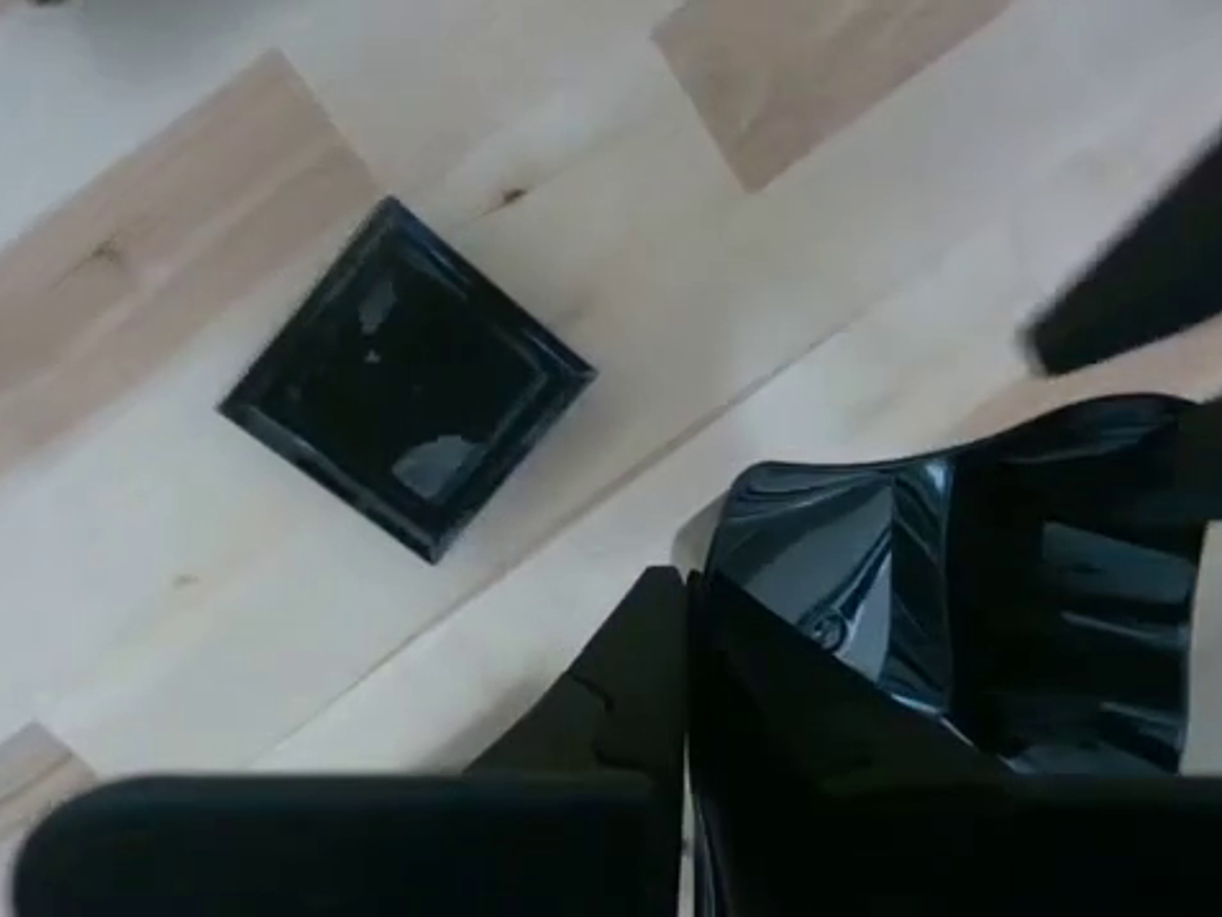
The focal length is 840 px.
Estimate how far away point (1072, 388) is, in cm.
24.2
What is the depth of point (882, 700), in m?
0.07
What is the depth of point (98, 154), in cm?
18.4
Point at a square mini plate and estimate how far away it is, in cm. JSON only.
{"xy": [408, 388], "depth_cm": 20.0}
